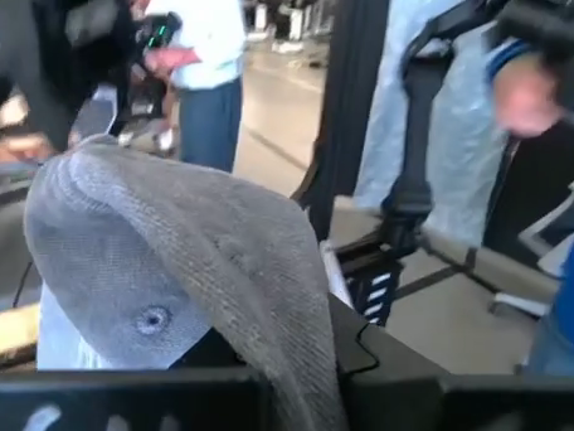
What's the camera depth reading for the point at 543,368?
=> 0.75 metres
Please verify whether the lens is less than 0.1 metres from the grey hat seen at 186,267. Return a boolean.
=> true
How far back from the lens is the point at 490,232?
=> 2.39 metres
